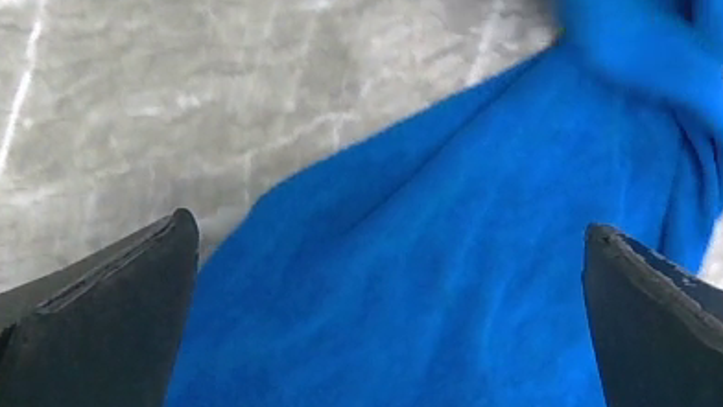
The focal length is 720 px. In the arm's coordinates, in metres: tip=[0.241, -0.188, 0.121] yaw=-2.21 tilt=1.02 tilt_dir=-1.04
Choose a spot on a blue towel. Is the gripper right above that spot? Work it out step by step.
Blue towel: at (438, 312)
Spot straight below the gripper: (222, 205)
Offset right in the image: about 0.083 m
Offset up in the image: about -0.043 m
Image right, in the arm's axes = (cos(yaw), sin(yaw)) = (cos(-2.21), sin(-2.21)) = (-0.597, -0.803)
Image up, in the arm's axes = (-sin(yaw), cos(yaw)) = (0.803, -0.597)
Move = offset right * image right + offset up * image up = 0.083 * (-0.597, -0.803) + (-0.043) * (0.803, -0.597) = (-0.084, -0.041) m
New position = tip + move = (0.241, -0.188) + (-0.084, -0.041) = (0.157, -0.229) m
Distance to move = sqrt((-0.084)^2 + (-0.041)^2) = 0.093 m
Lined up (within 0.02 m)? 0.093 >= 0.02, so no
